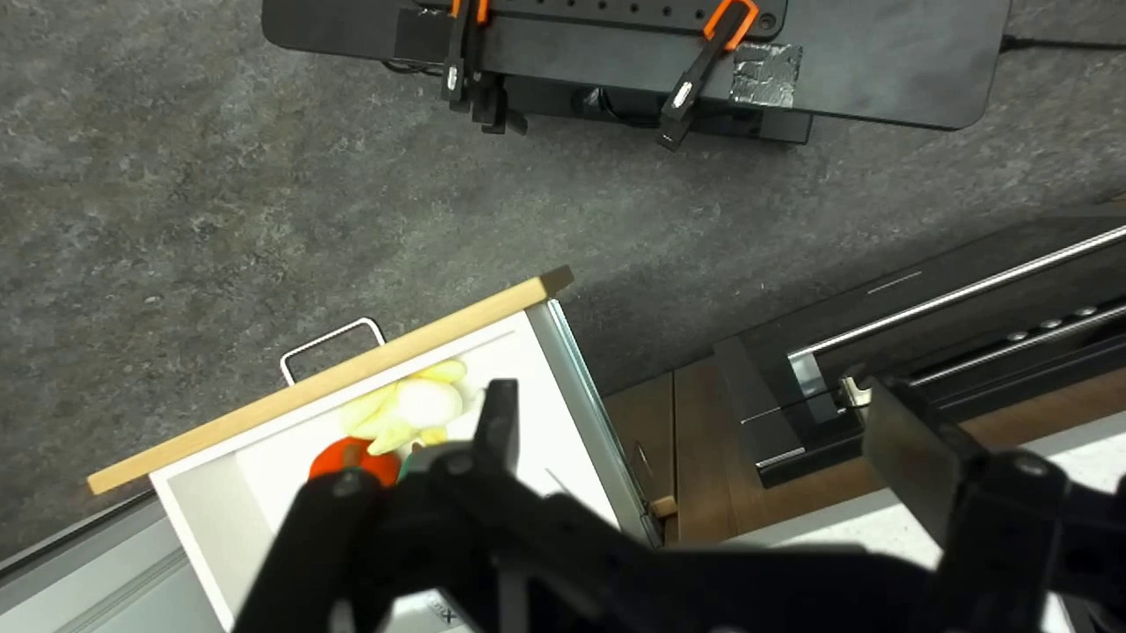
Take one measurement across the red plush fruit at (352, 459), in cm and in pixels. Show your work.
Real size: about 8.2 cm
Endpoints: (317, 456), (400, 465)
Apparent size = sqrt((400 - 317)^2 + (465 - 456)^2) = 83 px
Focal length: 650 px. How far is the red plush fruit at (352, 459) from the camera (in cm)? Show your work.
Distance from the camera = focal length * real size / apparent size = 650 * 8.2 / 83 = 64.2 cm
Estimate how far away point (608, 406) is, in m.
1.16
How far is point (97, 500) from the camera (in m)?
1.64
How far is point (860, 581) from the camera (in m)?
0.09
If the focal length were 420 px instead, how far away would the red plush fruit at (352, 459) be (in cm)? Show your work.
Distance from the camera = focal length * real size / apparent size = 420 * 8.2 / 83 = 41.5 cm
